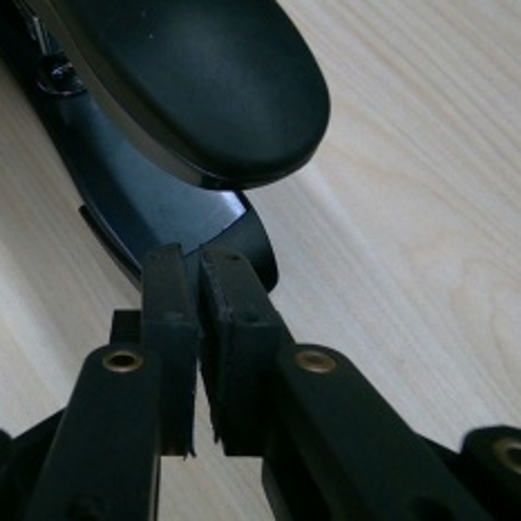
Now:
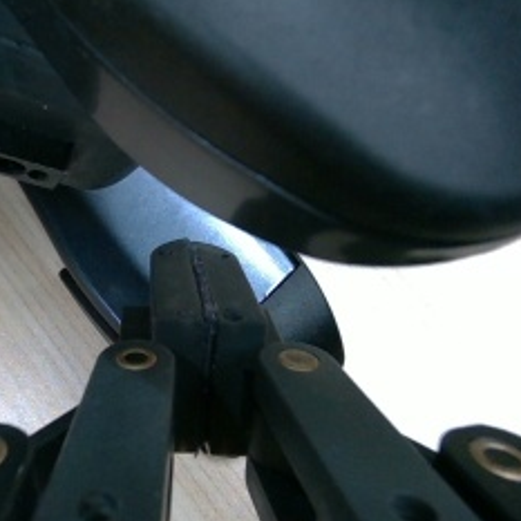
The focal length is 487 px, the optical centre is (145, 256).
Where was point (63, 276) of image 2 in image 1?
[82, 212]
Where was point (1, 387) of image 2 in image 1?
[36, 287]
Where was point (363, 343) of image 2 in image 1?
[297, 269]
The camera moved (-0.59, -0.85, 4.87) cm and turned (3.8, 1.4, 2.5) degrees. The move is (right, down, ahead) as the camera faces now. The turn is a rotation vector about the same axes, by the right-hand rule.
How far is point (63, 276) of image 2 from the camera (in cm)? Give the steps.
Same point in image 1: (82, 212)
Lens distortion: small
Without the rotation = (82, 212) rotated by (-3.8, -1.4, -2.5) degrees = (69, 247)
Disparity in y = 247 - 276 = -29 px
Pixels from centre = 247 - 256 = -9 px
Depth = (focal length * move down - pixels from centre * move ahead) / disparity = (487 * (-0.85) - (-9) * 4.87) / (-29) = (-413.95 - (-43.83)) / (-29) = -370.12 / (-29) = 12.8 cm
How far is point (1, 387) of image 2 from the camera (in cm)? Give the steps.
Same point in image 1: (36, 287)
Lens distortion: small
Without the rotation = (36, 287) rotated by (-3.8, -1.4, -2.5) degrees = (25, 325)
Disparity in y = 325 - 387 = -62 px
Pixels from centre = 325 - 256 = 69 px
Depth = (focal length * move down - pixels from centre * move ahead) / disparity = (487 * (-0.85) - 69 * 4.87) / (-62) = (-413.95 - 336.03) / (-62) = -749.98 / (-62) = 12.1 cm
